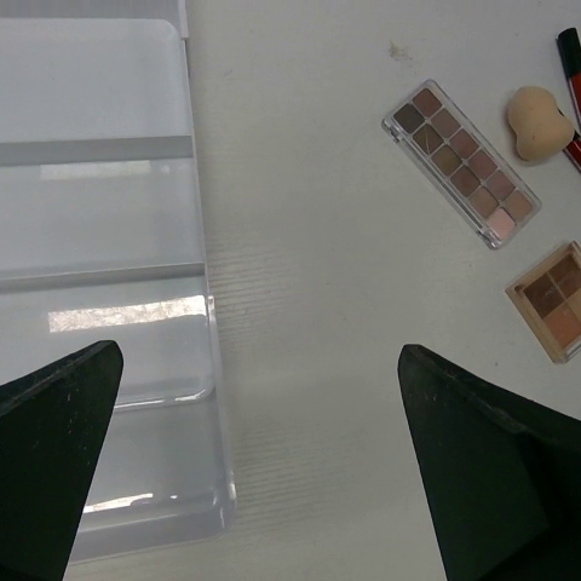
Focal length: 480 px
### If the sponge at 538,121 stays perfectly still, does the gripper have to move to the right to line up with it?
Yes.

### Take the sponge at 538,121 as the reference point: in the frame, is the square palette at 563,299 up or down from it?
down

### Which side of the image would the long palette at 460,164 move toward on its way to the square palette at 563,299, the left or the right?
right

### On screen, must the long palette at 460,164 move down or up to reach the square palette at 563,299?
down

